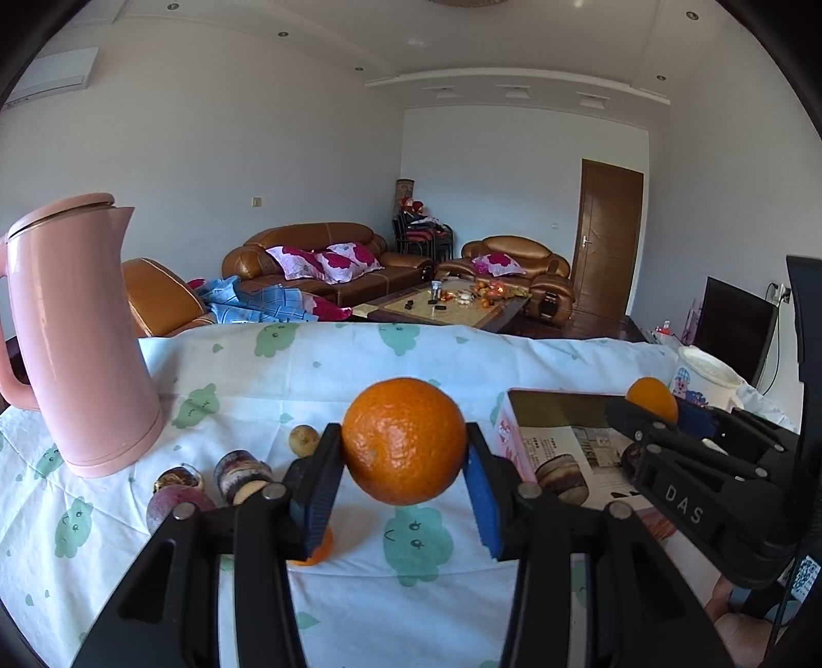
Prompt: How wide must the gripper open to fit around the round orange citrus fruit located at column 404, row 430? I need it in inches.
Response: 1.7 inches

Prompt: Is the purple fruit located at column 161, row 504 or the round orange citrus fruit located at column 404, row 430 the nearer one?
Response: the round orange citrus fruit

